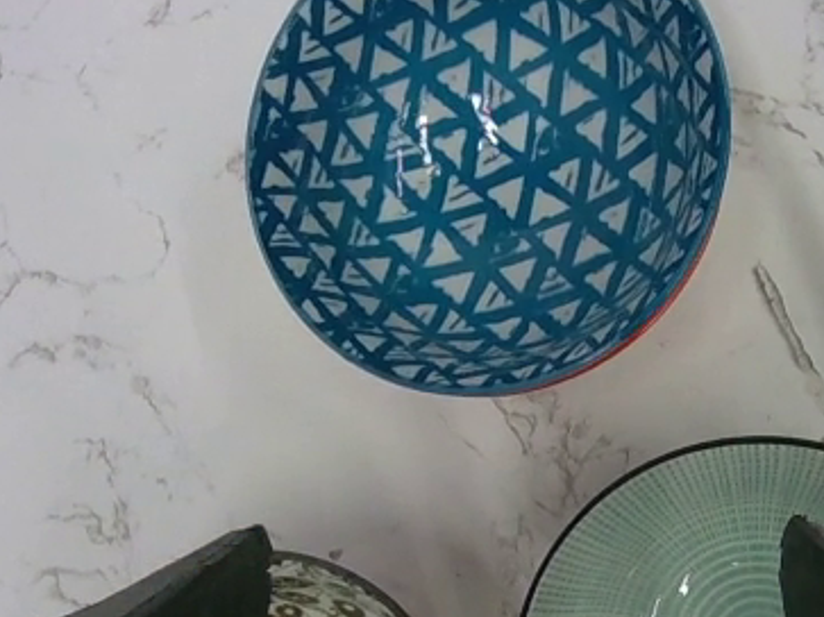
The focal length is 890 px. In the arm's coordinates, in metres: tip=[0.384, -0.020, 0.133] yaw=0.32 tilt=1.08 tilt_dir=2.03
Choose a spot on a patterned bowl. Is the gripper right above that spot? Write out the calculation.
Patterned bowl: pixel (491, 125)
Going straight down, the gripper lands at: (596, 562)
Error right in the picture ≈ -0.030 m
Error up in the picture ≈ 0.124 m
Picture right, in the arm's axes = (cos(yaw), sin(yaw)) = (cos(0.32), sin(0.32)) = (0.949, 0.315)
Picture up, in the arm's axes = (-sin(yaw), cos(yaw)) = (-0.315, 0.949)
Move = error right × picture right + error up × picture up = -0.030 × (0.949, 0.315) + 0.124 × (-0.315, 0.949) = (-0.068, 0.108) m
Target = tip + move = (0.384, -0.020) + (-0.068, 0.108) = (0.316, 0.088) m
Distance to move = √((-0.068)² + 0.108²) = 0.128 m
Lined up (within 0.02 m)? 0.128 ≥ 0.02, so no
